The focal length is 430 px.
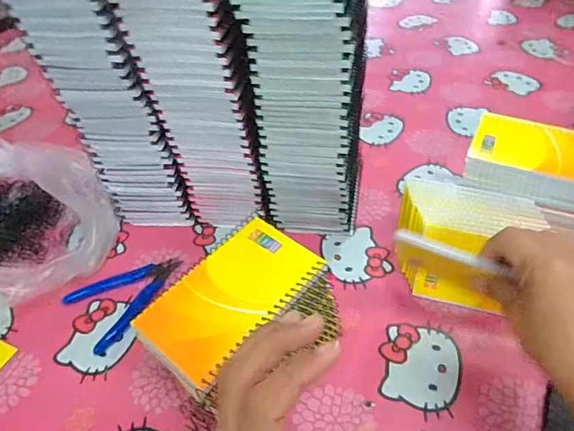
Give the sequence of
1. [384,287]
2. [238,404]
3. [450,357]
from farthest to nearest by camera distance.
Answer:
[384,287]
[450,357]
[238,404]

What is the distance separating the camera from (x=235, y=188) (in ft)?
1.638

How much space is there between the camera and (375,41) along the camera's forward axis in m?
0.838

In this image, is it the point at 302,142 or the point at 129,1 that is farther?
the point at 302,142

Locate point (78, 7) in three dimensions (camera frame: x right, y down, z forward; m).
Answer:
(-0.171, -0.172, 0.366)

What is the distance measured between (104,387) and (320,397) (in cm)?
20.4

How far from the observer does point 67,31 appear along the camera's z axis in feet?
1.263

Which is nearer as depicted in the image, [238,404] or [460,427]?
[238,404]

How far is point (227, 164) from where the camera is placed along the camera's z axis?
1.561ft

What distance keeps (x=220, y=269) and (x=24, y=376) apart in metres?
0.242

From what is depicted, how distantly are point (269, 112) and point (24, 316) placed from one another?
344 millimetres

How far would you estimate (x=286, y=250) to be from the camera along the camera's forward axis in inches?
14.13

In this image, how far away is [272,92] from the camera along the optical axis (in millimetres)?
394

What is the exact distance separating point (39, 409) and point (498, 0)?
113.2 cm

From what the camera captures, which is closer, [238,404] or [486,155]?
[238,404]

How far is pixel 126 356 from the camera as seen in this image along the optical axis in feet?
1.431

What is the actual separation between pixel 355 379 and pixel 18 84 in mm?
839

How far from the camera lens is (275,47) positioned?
14.32 inches

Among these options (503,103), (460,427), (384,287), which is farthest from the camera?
(503,103)

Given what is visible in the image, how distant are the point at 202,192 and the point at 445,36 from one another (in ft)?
2.055

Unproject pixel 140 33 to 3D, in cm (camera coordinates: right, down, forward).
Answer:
(-12.5, -15.7, 37.8)

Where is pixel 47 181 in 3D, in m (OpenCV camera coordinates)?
(-0.310, -0.044, 0.582)

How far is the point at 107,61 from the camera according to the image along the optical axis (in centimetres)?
40.0
